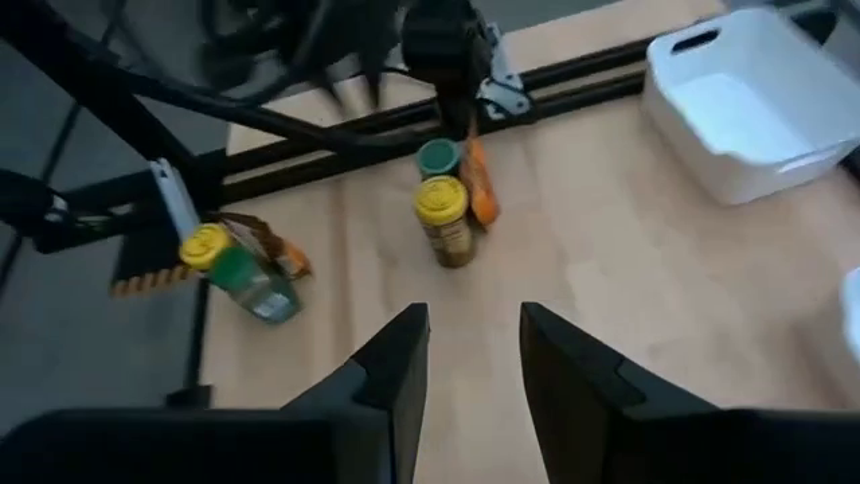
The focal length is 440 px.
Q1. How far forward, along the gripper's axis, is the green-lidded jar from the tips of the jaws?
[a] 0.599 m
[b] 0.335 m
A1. [b] 0.335 m

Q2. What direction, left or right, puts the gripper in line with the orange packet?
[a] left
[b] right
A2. [b] right

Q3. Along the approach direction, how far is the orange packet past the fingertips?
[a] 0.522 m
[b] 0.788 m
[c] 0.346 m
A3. [c] 0.346 m

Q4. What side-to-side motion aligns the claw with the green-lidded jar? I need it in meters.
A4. left by 0.005 m

